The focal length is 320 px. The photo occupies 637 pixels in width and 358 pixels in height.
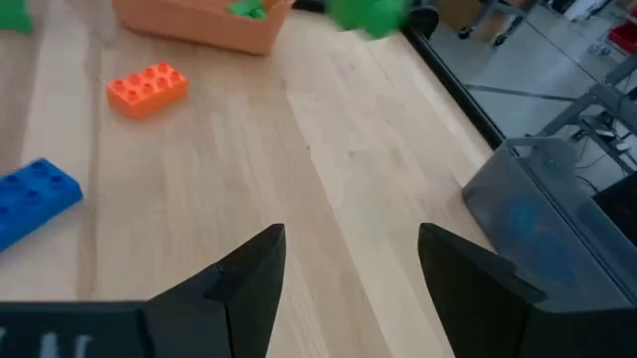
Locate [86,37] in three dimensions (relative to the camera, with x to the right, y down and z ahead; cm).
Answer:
(-24.2, -14.9, 33.1)

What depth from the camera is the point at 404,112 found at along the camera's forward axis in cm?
45.2

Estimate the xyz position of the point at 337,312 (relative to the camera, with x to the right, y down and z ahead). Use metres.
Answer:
(0.013, 0.100, 0.247)

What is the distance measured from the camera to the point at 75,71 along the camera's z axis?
0.981 feet

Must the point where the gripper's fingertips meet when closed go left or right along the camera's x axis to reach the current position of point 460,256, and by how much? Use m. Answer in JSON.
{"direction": "right", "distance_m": 0.024}

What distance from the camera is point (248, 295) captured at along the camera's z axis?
0.227 ft

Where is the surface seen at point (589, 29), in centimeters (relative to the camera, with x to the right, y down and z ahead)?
(362.8, -206.1, 434.3)

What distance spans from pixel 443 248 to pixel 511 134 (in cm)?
276.9

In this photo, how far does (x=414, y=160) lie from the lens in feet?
1.295

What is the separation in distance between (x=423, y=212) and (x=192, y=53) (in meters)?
0.317

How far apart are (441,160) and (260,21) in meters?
0.274

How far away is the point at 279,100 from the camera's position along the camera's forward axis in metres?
0.375

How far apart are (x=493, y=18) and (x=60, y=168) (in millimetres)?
3996

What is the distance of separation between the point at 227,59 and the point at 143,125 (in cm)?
14.7

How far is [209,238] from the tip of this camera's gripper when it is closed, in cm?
17.0

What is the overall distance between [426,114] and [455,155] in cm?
7.8

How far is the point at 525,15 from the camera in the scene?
133.40 inches

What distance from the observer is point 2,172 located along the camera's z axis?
0.225 metres

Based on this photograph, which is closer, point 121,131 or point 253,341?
point 253,341

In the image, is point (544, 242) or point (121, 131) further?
point (544, 242)

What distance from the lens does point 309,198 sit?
11.95 inches

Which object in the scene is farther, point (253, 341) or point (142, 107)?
point (142, 107)

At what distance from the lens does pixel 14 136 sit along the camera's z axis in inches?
9.55

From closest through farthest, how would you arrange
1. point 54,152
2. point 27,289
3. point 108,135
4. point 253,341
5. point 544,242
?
point 253,341 → point 27,289 → point 54,152 → point 108,135 → point 544,242

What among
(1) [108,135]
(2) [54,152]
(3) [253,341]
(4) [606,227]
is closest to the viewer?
(3) [253,341]

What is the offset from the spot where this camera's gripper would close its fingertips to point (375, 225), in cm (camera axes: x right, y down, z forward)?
(4.2, 2.3, 20.3)

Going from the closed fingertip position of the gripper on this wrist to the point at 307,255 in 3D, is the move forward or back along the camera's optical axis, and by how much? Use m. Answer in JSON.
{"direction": "forward", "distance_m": 0.158}
